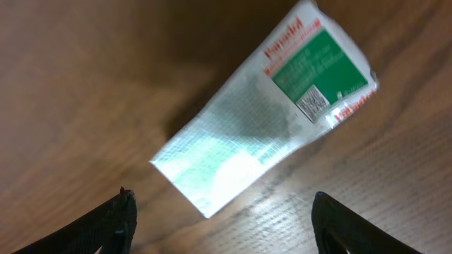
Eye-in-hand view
**distance left right from fingers to the packet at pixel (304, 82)?**
From here, 3.9cm right.

**In the end effector frame, what up/down move lines me up with the packet?**
4.4cm up in the tool frame.

**Robot, how far forward along the gripper's axis is the packet from your fingertips?**
3.9cm.

